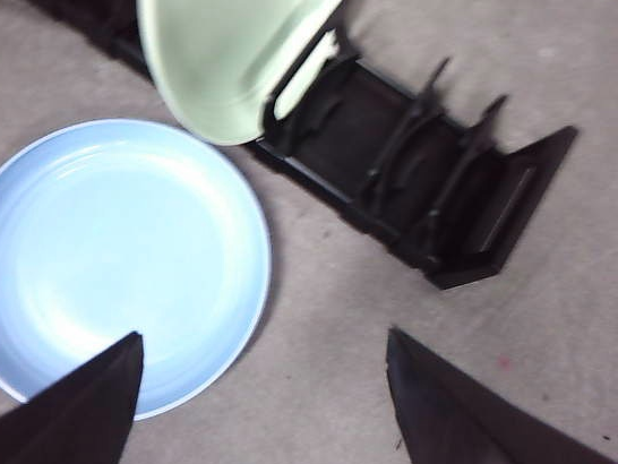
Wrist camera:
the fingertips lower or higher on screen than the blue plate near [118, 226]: lower
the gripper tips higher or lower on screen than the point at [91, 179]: lower
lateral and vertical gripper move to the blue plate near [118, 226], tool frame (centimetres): left: 10 and down: 6
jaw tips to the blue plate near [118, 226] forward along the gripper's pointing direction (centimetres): 24
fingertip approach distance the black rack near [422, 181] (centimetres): 27
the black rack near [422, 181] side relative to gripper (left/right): right
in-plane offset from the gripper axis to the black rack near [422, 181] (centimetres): right: 12 and down: 4
